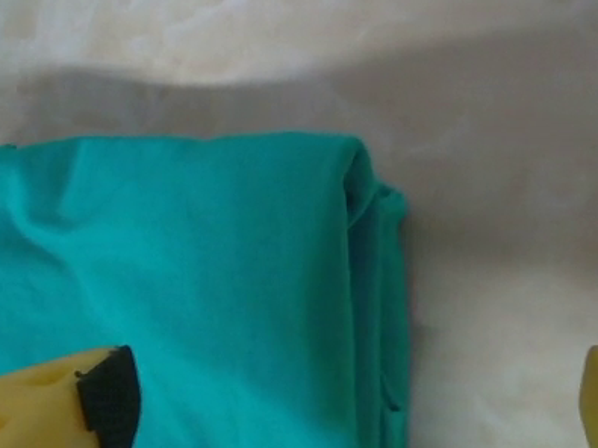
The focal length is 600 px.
Input: How far must you still advance to be level with the teal soft cloth t-shirt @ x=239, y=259 in cm? Number only.
Output: 3.4
Input: am i left of the teal soft cloth t-shirt
Output: nope
